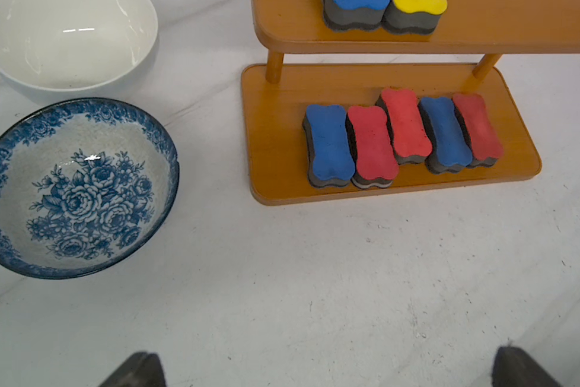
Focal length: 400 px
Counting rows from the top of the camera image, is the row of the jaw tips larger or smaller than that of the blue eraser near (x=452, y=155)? Larger.
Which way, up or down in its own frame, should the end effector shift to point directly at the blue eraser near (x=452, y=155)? Down.
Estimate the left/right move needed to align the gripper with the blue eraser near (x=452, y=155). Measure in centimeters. Right by 12.3 cm.
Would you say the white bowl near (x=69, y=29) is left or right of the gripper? Left.
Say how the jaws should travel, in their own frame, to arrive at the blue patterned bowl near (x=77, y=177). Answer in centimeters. Left by 17.8 cm; down by 7.1 cm; forward by 19.1 cm.
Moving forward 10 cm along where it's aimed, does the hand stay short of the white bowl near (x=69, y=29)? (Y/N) Y.
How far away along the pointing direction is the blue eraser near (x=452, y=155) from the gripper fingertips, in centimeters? Around 25.2 cm.
